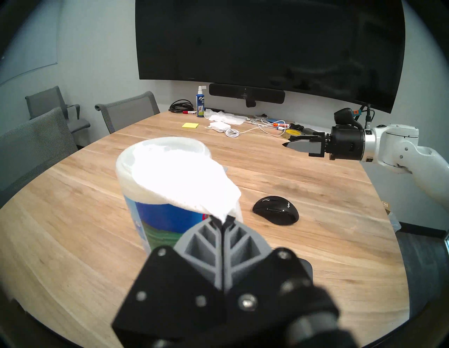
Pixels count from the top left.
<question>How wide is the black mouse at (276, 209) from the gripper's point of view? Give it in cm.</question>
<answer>6.4 centimetres.</answer>
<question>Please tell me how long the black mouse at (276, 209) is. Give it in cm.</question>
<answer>9.7 centimetres.</answer>
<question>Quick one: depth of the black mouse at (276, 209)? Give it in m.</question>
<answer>0.374 metres.</answer>
